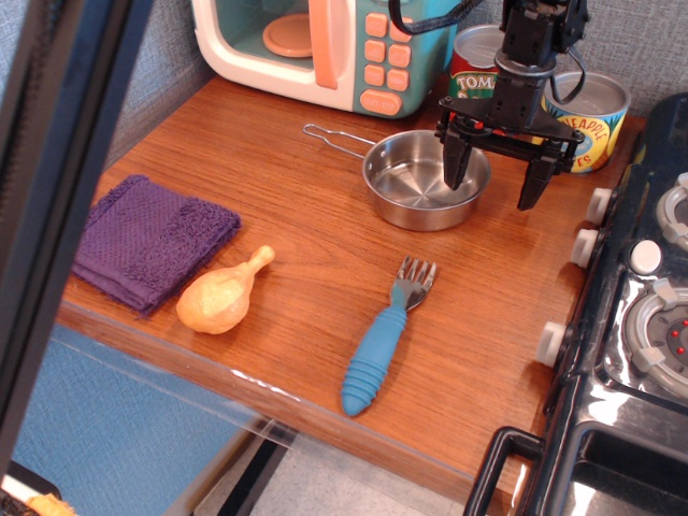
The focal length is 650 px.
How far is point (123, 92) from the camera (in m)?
0.16
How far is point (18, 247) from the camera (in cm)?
15.4
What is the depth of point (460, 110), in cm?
46.4
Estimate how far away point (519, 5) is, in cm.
40.5
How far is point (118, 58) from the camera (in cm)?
15.5
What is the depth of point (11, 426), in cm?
17.6
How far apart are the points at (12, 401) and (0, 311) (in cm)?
3.0
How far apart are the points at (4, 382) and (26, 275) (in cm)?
3.0
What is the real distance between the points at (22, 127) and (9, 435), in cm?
8.4
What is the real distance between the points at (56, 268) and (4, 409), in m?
0.04
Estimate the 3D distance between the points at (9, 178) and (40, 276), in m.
0.03
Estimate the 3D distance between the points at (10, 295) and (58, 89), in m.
0.05
